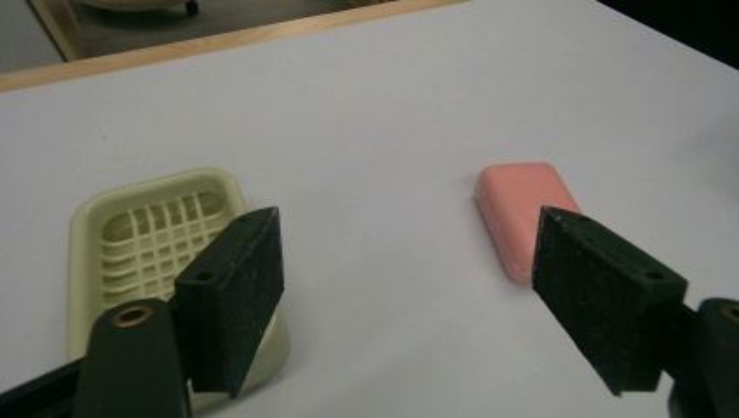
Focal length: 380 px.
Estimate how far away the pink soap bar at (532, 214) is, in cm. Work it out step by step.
True size ≈ 5.6 cm
Edges: (489, 233), (572, 197)
Size in pixels = √((572 − 489)² + (233 − 197)²) = 90 px
Distance from the camera = focal length × true size ÷ size in pixels = 380 × 5.6 ÷ 90 = 23.6 cm
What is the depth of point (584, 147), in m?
0.310
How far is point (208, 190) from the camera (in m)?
0.225
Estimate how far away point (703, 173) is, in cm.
29.9
